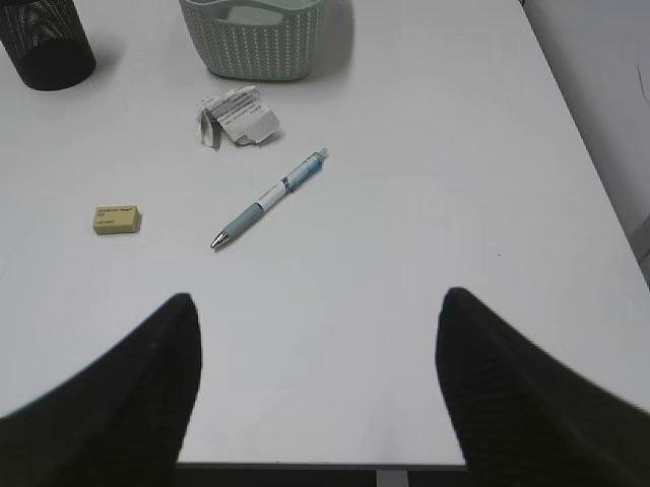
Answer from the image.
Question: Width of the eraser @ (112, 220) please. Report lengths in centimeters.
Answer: 2.2 cm

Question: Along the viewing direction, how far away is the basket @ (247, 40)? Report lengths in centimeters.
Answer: 48.1 cm

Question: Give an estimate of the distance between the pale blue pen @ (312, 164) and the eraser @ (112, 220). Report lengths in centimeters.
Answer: 17.4 cm

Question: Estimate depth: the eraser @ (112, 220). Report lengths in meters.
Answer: 0.402 m

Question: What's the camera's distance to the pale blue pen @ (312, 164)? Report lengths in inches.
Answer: 17.7 in

